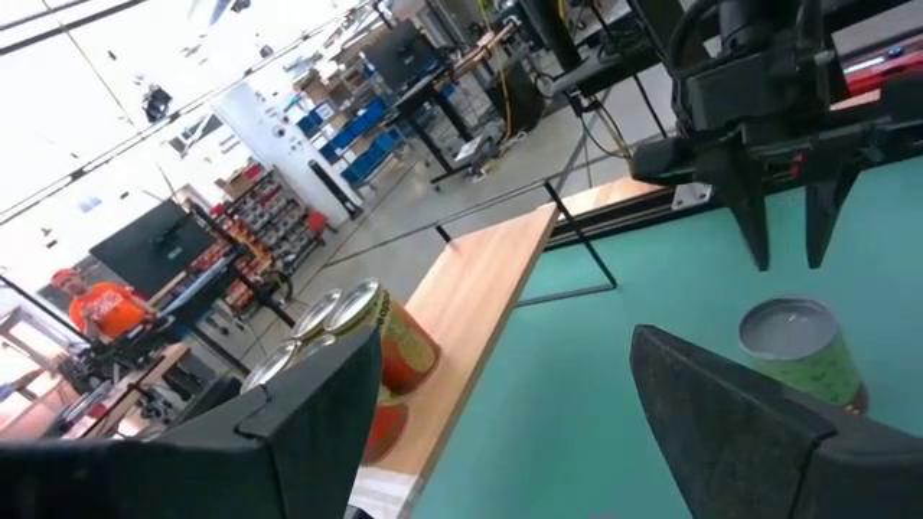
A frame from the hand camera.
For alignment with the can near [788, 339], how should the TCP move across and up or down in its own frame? 8.6 inches right / 4.3 inches down
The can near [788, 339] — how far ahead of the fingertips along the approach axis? ~7.7 inches
